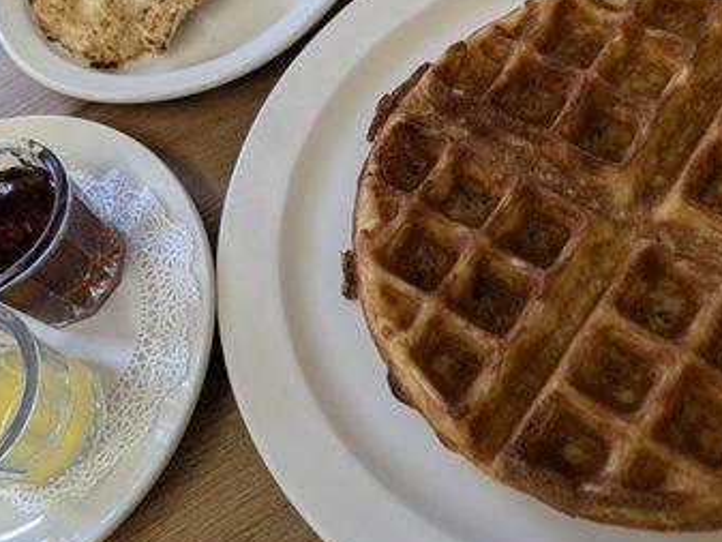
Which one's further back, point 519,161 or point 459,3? Point 459,3
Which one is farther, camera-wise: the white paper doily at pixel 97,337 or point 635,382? The white paper doily at pixel 97,337
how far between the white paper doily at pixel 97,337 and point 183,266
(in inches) 1.6 inches
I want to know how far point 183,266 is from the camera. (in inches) 18.6 inches
